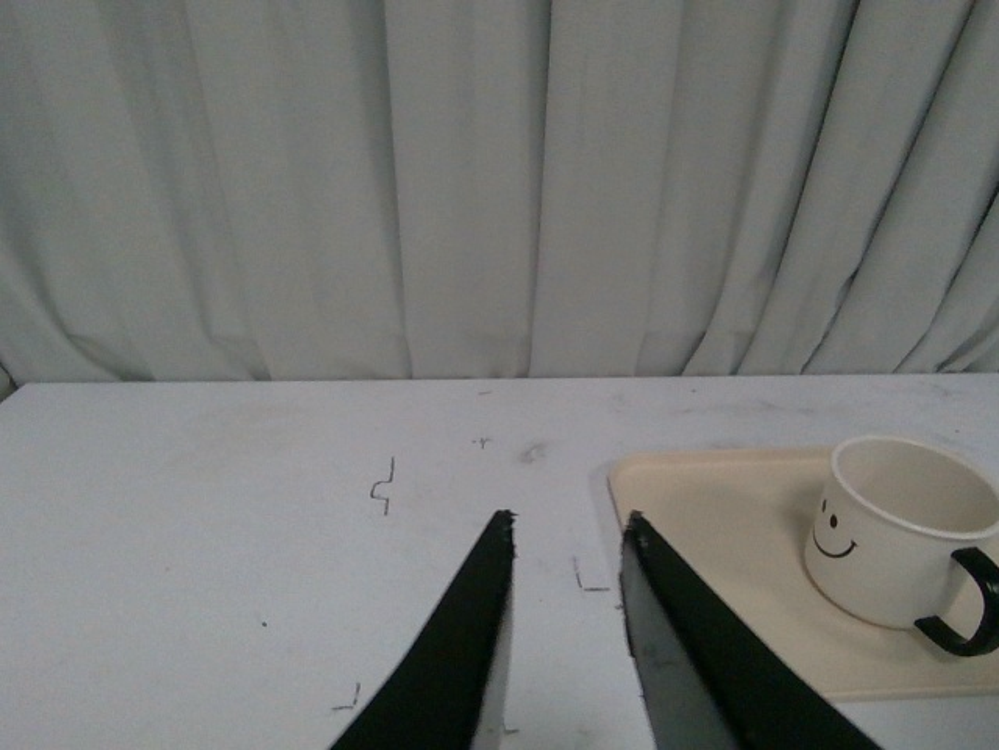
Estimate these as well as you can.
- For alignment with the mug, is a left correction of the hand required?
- No.
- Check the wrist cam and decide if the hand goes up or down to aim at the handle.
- Down.
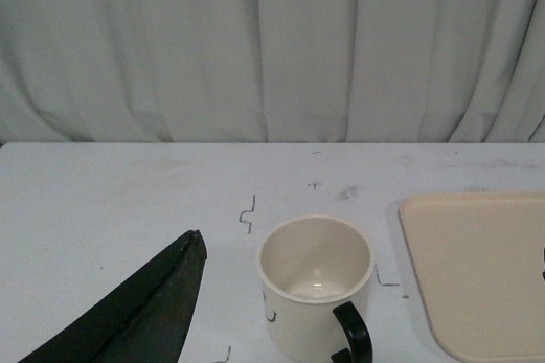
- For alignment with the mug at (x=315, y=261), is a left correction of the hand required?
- Yes.
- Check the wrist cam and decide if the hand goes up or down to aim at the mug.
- Down.
